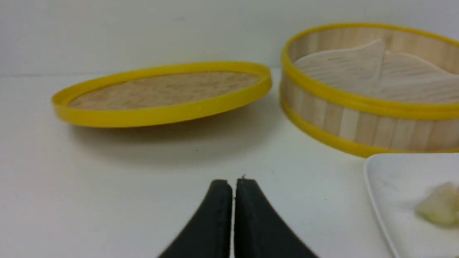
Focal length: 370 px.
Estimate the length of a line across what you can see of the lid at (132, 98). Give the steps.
True span ≈ 21.5 cm
Opposite edges: (54, 108), (271, 82)
Span in pixels = √((271 - 54)² + (108 - 82)²) = 219 px
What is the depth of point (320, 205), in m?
0.332
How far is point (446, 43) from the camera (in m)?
0.537
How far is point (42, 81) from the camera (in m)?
0.527
